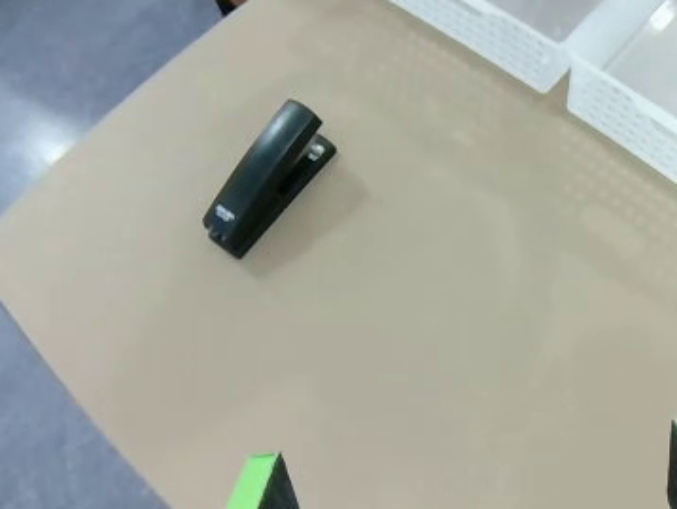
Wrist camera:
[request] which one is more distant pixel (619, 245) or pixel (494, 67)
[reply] Pixel (494, 67)
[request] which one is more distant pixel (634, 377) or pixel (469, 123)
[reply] Pixel (469, 123)
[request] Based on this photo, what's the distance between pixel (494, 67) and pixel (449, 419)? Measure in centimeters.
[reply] Approx. 30.6 centimeters
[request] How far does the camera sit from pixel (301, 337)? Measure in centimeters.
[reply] Approx. 48.7 centimeters
